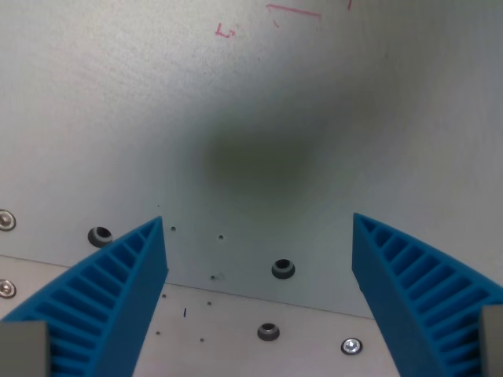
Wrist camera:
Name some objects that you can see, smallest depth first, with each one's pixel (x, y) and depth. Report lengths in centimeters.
- silver metal screw: [7, 220], 35.6 cm
- black rubber grommet: [98, 236], 36.1 cm
- black rubber grommet: [283, 269], 36.7 cm
- silver metal screw: [8, 290], 38.3 cm
- black rubber grommet: [267, 331], 38.8 cm
- silver metal screw: [350, 346], 39.2 cm

